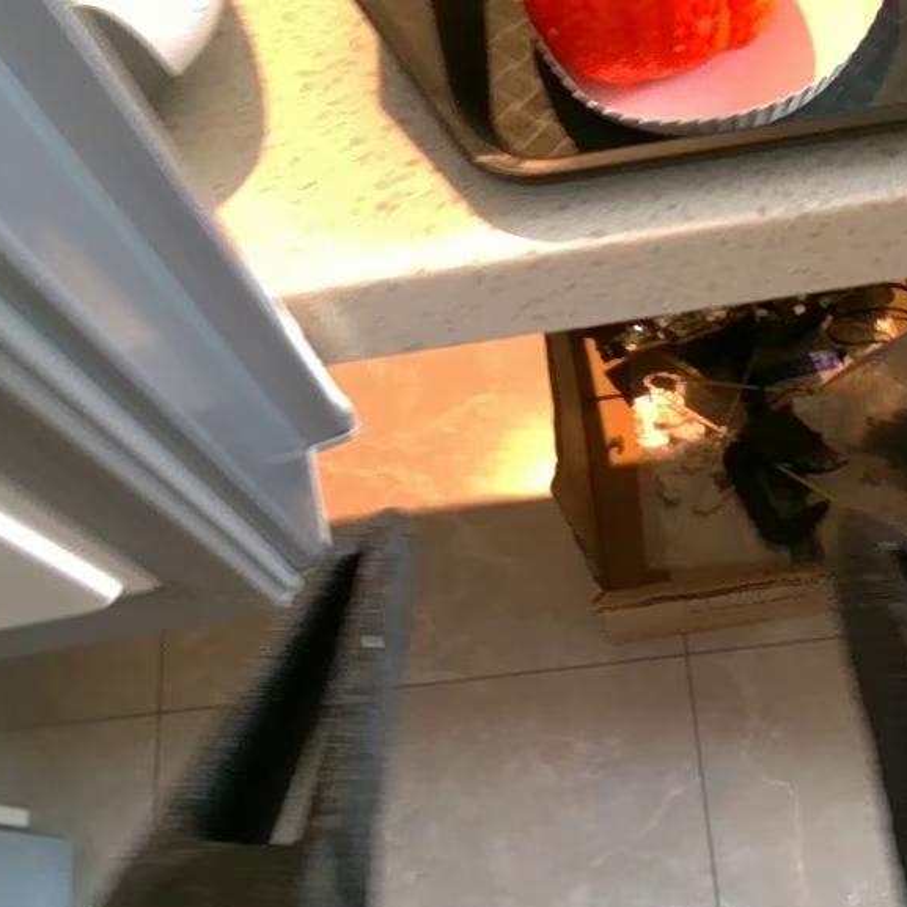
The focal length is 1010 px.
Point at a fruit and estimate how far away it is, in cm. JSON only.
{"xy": [637, 49], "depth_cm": 26.9}
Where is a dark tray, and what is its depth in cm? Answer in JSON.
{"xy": [469, 65], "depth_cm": 30.0}
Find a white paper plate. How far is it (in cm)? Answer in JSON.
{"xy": [756, 84], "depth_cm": 27.6}
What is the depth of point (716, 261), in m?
0.30
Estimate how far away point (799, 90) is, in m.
0.27
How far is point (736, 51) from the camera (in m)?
0.28
